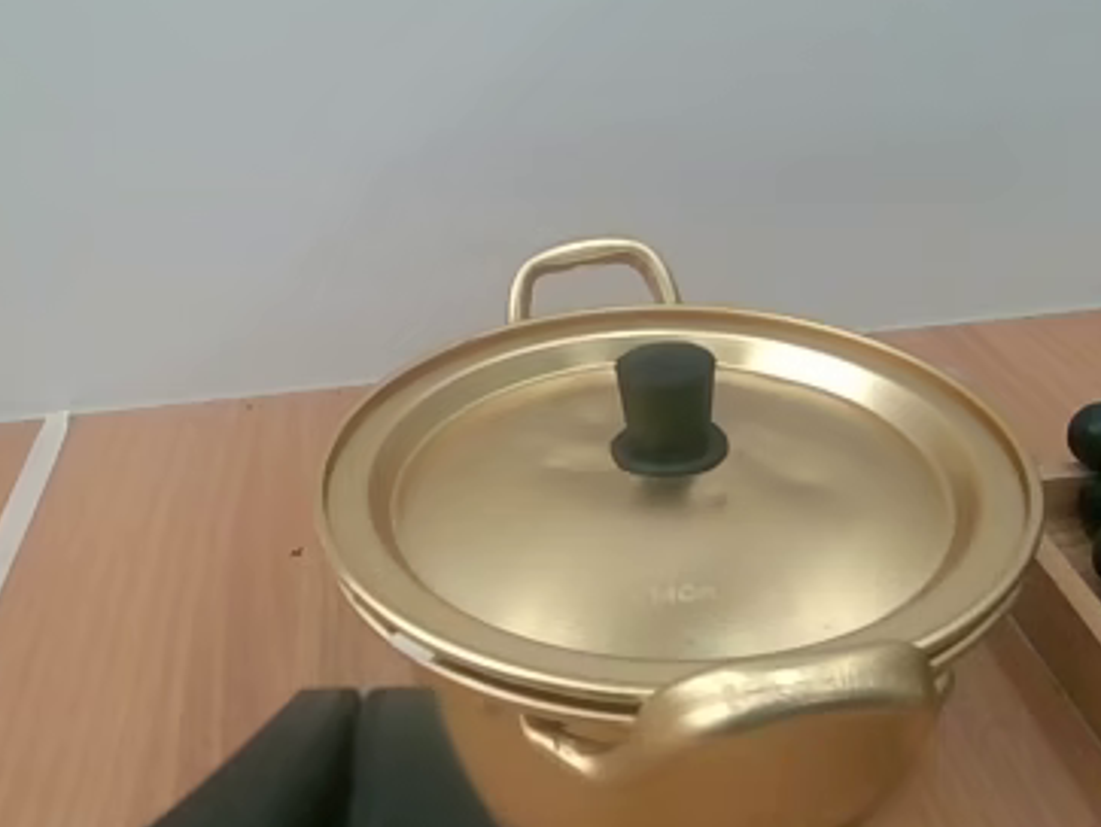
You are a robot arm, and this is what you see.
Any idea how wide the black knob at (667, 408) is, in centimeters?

2

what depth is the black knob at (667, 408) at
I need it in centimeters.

27

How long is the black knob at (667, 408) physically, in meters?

0.03

